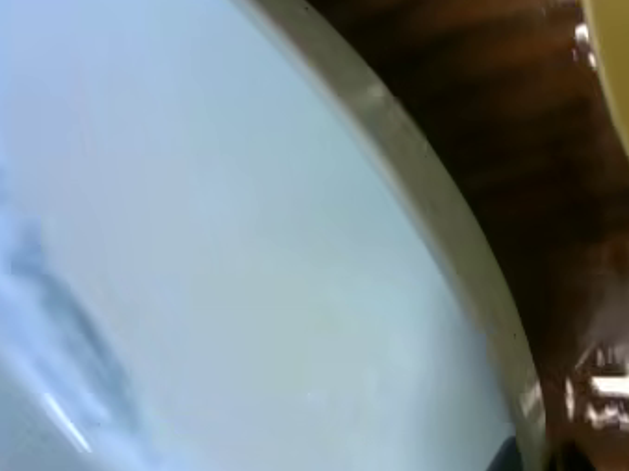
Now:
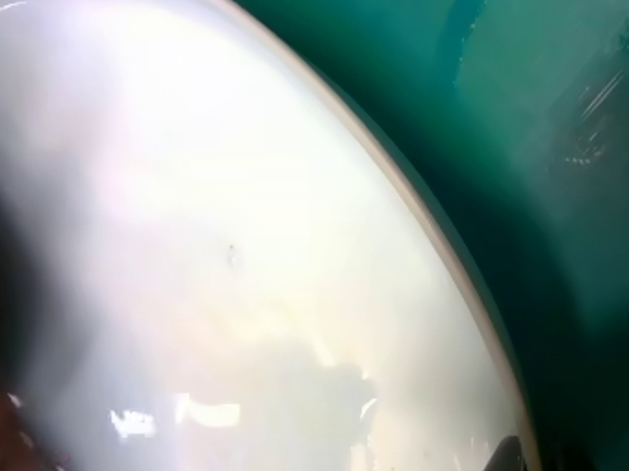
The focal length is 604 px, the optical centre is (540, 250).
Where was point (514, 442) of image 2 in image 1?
on the gripper
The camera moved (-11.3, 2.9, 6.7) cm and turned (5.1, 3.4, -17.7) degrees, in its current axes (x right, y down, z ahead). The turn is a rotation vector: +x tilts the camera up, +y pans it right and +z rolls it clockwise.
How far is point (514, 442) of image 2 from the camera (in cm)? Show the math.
Match in image 1: it moves with the camera, so can't triangulate
Depth by eye ≈ 8.9 cm
